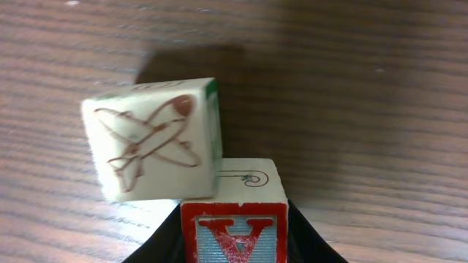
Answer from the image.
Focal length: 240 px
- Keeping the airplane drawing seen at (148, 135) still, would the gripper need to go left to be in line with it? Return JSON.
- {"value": true}
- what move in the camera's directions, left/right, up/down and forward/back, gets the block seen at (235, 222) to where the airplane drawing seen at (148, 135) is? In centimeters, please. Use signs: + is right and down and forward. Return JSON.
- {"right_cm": -2.2, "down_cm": -2.5, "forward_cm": -0.8}
